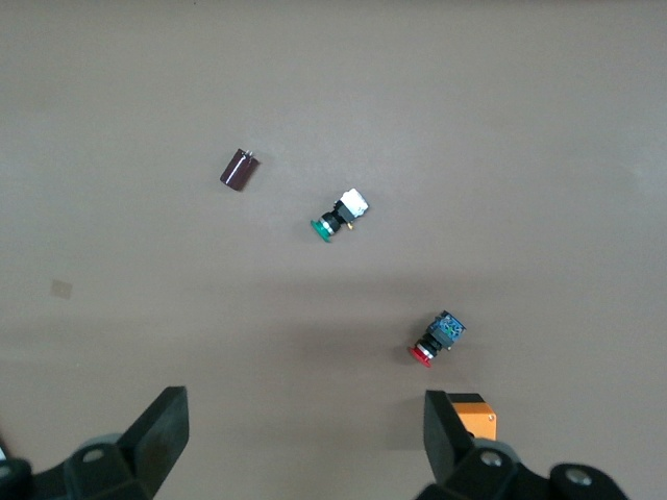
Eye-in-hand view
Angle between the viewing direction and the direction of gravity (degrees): 6
